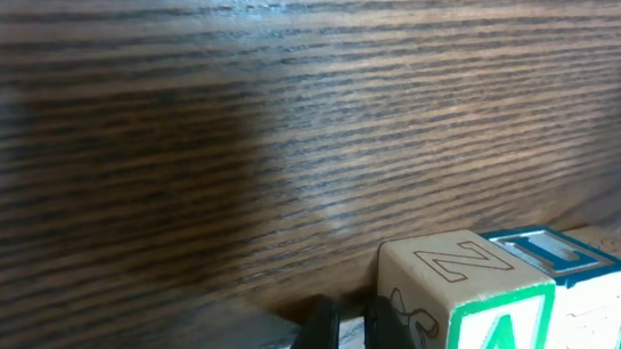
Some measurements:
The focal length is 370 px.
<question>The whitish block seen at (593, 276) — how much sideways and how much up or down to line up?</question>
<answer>right by 61 mm; up by 13 mm</answer>
